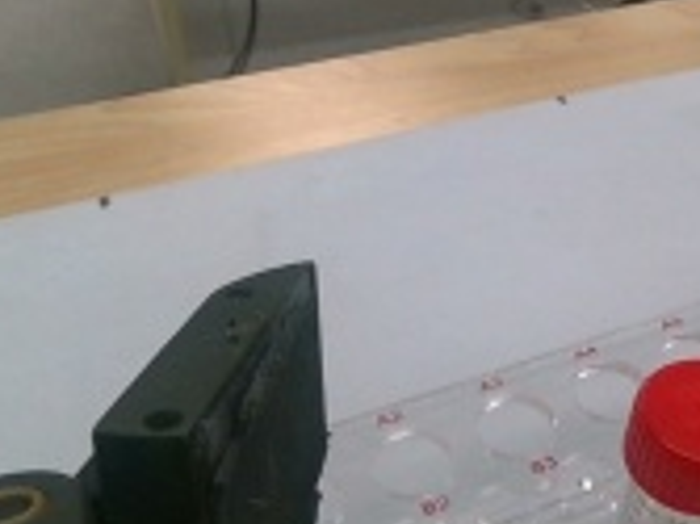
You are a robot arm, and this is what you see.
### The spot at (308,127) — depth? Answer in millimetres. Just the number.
437

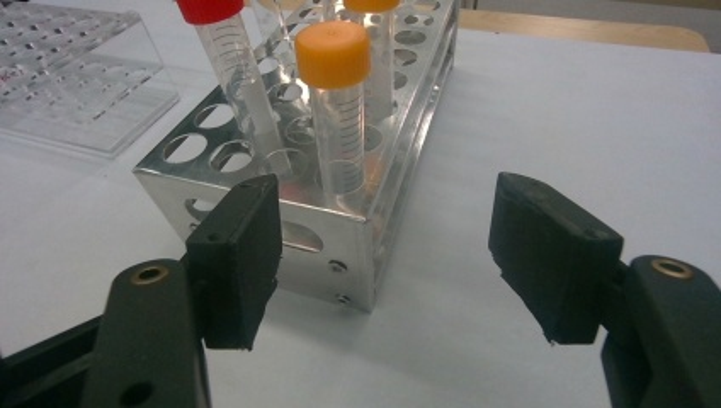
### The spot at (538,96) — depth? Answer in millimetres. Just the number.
294

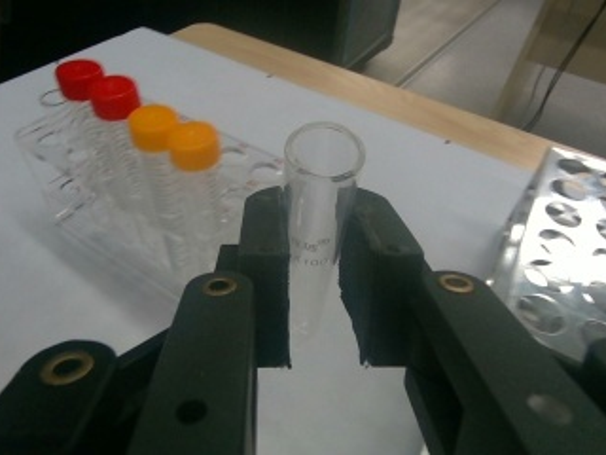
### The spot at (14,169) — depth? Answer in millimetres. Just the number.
318

